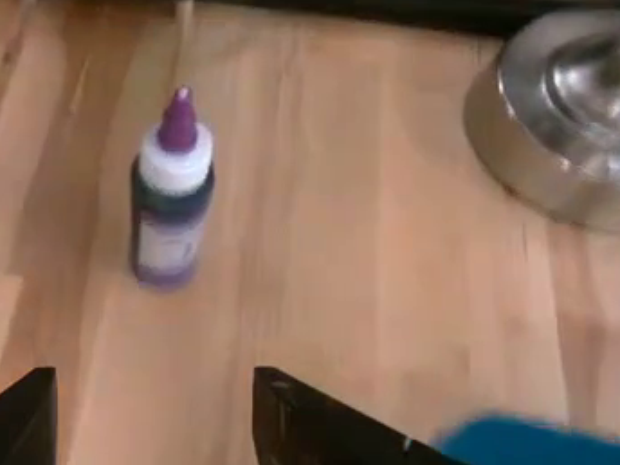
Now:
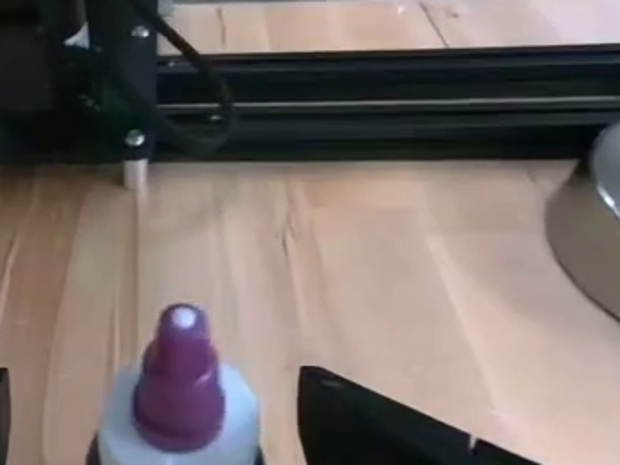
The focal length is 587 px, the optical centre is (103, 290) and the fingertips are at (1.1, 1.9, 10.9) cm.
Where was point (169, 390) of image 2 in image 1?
[173, 124]
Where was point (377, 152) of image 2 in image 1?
[369, 14]
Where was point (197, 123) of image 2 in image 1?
out of view
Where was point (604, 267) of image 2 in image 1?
[485, 129]
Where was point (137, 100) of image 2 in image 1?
out of view
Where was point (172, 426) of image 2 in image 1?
[172, 139]
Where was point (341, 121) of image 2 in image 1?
out of view
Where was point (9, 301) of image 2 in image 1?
[83, 95]
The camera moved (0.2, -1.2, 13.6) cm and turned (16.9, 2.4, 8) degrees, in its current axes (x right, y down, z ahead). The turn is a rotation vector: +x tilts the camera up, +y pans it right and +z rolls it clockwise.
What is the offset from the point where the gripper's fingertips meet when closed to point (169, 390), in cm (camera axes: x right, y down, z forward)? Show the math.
Same point in image 1: (173, 124)
Lens distortion: small
Without the rotation = (173, 124) rotated by (-16.9, -2.4, -8) degrees = (135, 295)
Shift in y = 295 - 390 = -95 px
Pixels from centre = 295 - 290 = 5 px
Depth = (focal length · move down - pixels from centre · move ahead) / shift = (587 · (-1.2) - 5 · 13.6) / (-95) = (-704.4 - 68) / (-95) = -772.4 / (-95) = 8.1 cm
Right of the camera = (x - centre x) · depth / focal length = (169 - 103) · 8.1 / 587 = 0.9 cm
Down from the camera = (y - centre y) · depth / focal length = (390 - 290) · 8.1 / 587 = 1.4 cm
Offset = (right, down, depth) - fingertips = (0.9, 1.4, 8.1) - (1.1, 1.9, 10.9) = (-0.2, -0.5, -2.8) cm
Would the fingertips close on that exact spot? maybe
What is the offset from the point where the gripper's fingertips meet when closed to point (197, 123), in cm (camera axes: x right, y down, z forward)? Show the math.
Same point in image 1: out of view, so can't triangulate
Depth ≈ 30.4 cm
Right of the camera = (x - centre x) · depth / focal length = (197 - 103) · 30.4 / 587 = 4.9 cm
Down from the camera = (y - centre y) · depth / focal length = (123 - 290) · 30.4 / 587 = -8.6 cm
Offset = (right, down, depth) - fingertips = (4.9, -8.6, 30.4) - (1.1, 1.9, 10.9) = (3.8, -10.5, 19.5) cm
Would the fingertips close on that exact spot? no
